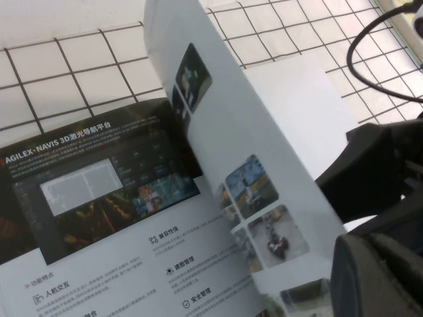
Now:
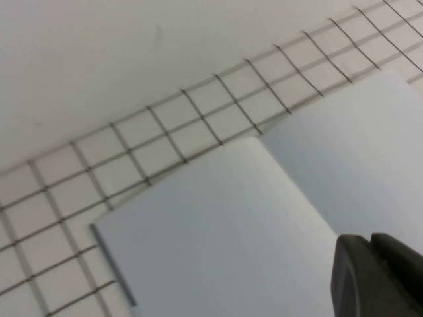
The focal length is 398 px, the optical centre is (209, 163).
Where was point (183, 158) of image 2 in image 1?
[86, 105]
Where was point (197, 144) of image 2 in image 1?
[107, 92]
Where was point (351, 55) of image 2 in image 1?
[278, 36]
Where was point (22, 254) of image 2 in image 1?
out of view
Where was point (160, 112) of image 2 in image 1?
[67, 47]
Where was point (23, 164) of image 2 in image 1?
out of view
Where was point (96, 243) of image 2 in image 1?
out of view
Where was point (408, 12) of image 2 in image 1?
[336, 9]
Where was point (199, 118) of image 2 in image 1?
[114, 64]
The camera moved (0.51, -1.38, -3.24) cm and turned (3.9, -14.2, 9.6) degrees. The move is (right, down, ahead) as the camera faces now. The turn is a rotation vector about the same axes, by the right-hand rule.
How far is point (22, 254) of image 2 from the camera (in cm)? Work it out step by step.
Match in image 1: out of view, so can't triangulate
Depth by eye: about 41.8 cm
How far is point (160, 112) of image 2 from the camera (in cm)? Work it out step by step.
Match in image 1: (67, 47)
Lens distortion: small
Corrected for the turn = (67, 47) rotated by (-3.9, 14.2, -9.6) degrees = (158, 97)
Disparity in y = 97 - 112 = -15 px
Pixels from centre = 97 - 163 = -66 px
Depth = (focal length * move down - pixels from centre * move ahead) / disparity = (398 * (-1.38) - (-66) * (-3.24)) / (-15) = (-549.24 - 213.84) / (-15) = -763.08 / (-15) = 50.9 cm
